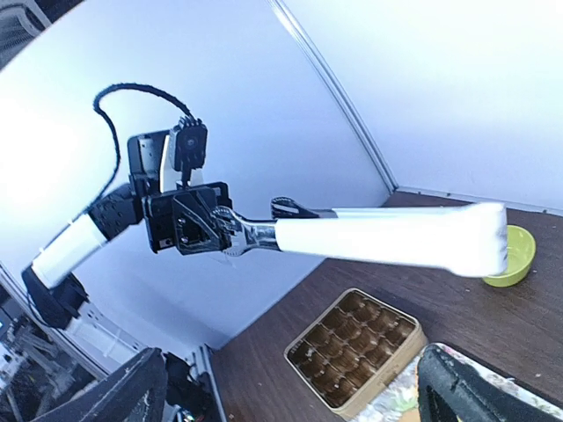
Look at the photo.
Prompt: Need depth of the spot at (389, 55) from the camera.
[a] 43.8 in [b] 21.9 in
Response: [b] 21.9 in

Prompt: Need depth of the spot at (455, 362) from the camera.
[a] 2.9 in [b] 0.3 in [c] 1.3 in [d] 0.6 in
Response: [a] 2.9 in

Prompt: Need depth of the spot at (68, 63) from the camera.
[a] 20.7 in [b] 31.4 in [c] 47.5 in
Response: [a] 20.7 in

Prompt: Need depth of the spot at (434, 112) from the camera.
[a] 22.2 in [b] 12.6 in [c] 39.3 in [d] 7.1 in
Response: [a] 22.2 in

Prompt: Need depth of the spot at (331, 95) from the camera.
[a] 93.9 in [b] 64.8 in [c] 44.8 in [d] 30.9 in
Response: [d] 30.9 in

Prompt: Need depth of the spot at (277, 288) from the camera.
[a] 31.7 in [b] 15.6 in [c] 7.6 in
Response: [a] 31.7 in

